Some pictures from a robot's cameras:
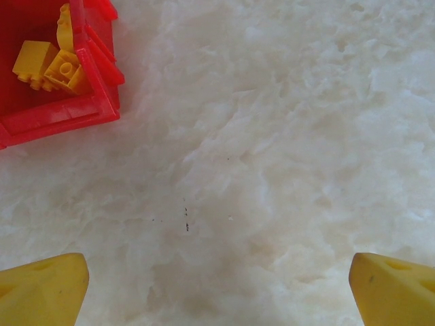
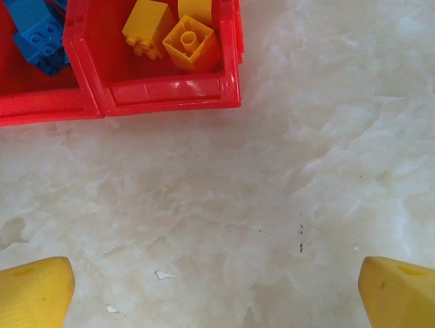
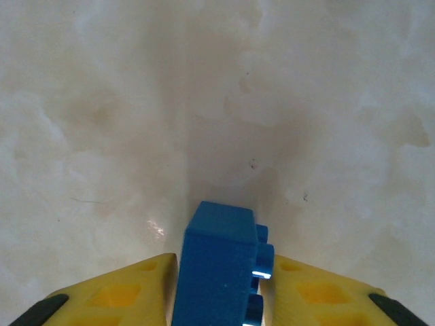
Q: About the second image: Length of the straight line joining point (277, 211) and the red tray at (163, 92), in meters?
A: 0.133
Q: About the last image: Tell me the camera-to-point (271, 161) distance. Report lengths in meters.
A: 0.095
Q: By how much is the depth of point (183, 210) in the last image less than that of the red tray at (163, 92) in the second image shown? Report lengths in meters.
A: 0.132
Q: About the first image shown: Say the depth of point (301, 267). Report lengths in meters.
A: 0.220
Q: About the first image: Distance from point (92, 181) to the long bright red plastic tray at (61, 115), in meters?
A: 0.069
